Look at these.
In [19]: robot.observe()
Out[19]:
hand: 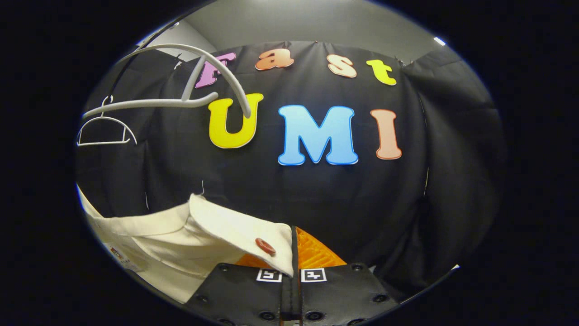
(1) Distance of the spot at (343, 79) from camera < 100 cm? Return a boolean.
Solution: True
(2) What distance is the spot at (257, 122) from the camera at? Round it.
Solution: Maybe 59 cm.
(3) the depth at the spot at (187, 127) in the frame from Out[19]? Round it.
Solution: Approximately 59 cm.
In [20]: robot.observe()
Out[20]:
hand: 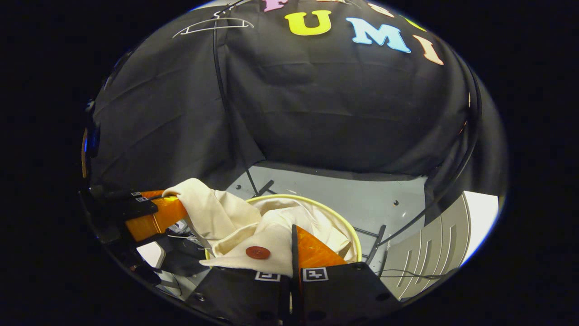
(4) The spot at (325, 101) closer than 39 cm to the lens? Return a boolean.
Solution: False
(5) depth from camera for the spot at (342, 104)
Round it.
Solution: The spot at (342, 104) sits about 68 cm away.
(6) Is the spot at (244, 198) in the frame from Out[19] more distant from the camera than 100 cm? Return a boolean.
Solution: False
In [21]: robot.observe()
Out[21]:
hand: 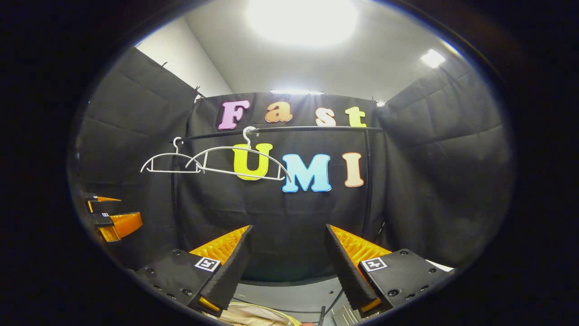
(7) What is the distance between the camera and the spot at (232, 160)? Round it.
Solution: I'd estimate 102 cm.
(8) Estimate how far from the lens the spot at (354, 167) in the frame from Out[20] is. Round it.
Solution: Somewhere near 97 cm.
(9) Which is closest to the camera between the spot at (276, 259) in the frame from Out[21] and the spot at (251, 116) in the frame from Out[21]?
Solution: The spot at (276, 259) in the frame from Out[21] is closer.
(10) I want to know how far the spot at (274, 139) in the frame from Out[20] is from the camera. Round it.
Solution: That's 100 cm.
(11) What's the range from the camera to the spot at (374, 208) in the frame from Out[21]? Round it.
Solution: Close to 98 cm.
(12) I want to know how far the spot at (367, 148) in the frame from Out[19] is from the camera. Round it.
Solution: Somewhere near 60 cm.
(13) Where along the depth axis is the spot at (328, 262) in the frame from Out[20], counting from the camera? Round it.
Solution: Somewhere near 8 cm.
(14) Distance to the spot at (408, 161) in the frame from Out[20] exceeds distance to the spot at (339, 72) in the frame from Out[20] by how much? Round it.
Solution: By about 22 cm.
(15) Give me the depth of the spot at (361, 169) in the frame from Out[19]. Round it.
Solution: Depth: 61 cm.
